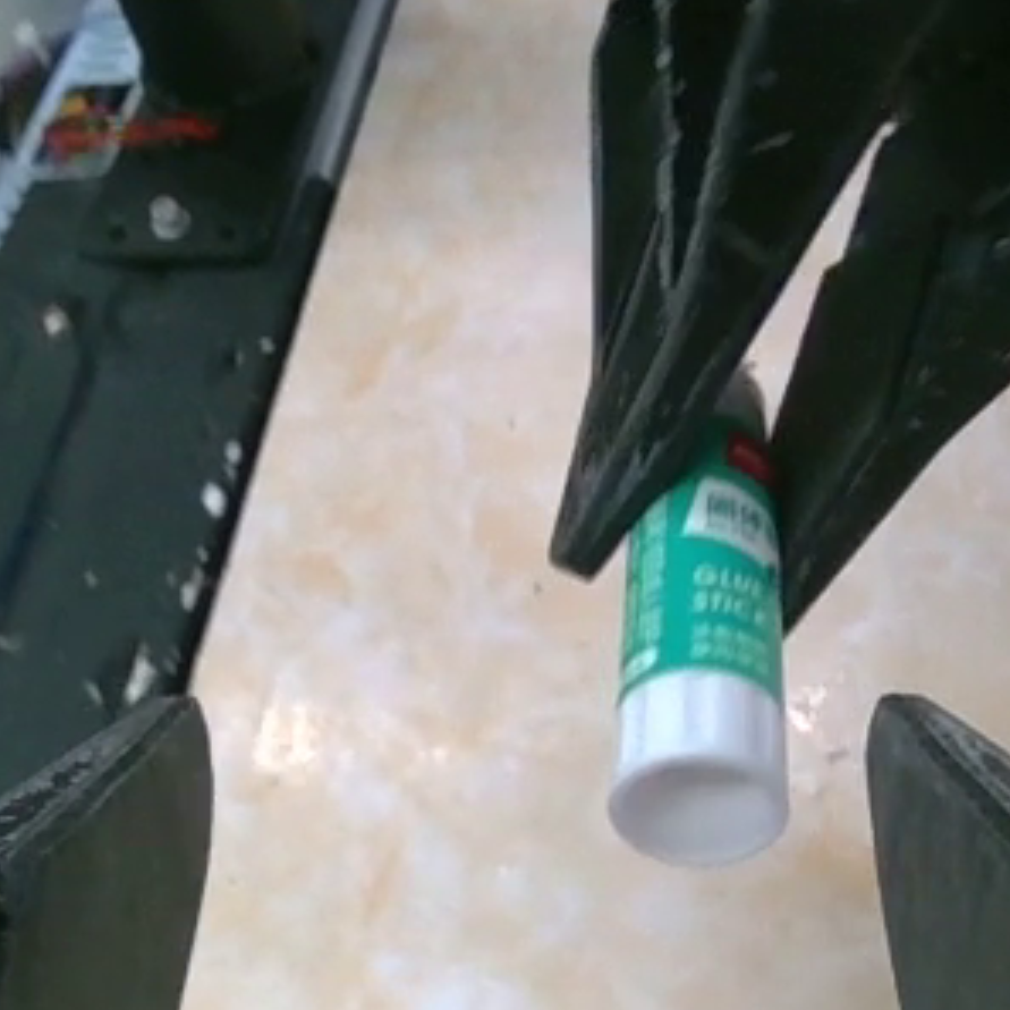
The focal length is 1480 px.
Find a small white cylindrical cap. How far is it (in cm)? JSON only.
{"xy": [702, 726], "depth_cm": 15.5}
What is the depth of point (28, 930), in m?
0.097
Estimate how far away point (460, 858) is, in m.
0.369
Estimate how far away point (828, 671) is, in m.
0.385
